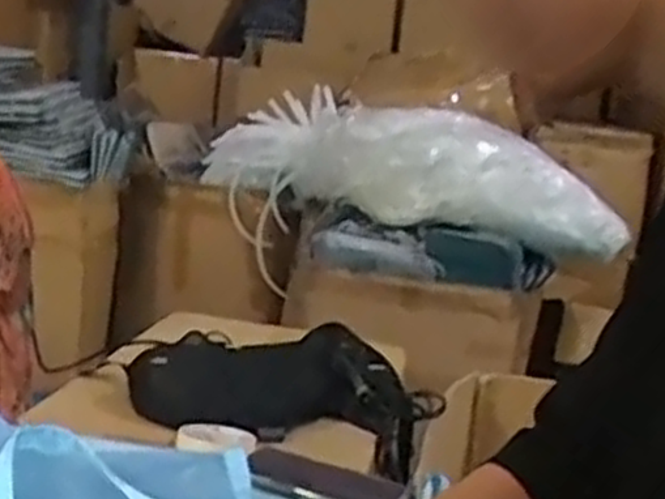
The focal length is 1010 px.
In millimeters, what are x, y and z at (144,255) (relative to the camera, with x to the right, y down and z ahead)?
(-544, 17, 2900)

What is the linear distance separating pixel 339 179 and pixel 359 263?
278 mm

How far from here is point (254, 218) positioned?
2.784 meters

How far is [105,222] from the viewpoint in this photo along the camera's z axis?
2.751 m

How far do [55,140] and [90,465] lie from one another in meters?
1.939

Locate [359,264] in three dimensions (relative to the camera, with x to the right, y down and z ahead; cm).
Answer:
(6.8, 3.7, 249.7)

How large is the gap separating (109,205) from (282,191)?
1.662 ft

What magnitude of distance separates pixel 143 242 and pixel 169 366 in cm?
173.5

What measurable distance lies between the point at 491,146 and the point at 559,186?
231mm

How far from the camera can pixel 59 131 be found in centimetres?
260.6

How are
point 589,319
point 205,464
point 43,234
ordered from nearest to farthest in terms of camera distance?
point 205,464, point 589,319, point 43,234

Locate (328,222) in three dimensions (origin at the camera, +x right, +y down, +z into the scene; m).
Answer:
(-0.010, -0.070, 2.632)

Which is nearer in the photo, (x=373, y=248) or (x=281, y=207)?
(x=373, y=248)

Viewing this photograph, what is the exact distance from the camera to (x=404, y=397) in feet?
4.095

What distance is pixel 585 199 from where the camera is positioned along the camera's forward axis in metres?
2.350

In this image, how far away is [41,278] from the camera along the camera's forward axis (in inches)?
110.84

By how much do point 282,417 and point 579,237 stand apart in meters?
1.431

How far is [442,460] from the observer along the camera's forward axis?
1539mm

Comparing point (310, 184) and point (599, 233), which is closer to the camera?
point (599, 233)

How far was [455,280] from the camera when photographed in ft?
8.308

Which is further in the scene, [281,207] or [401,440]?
[281,207]

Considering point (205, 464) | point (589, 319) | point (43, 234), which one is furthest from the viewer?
point (43, 234)

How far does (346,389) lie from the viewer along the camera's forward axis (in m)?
1.245
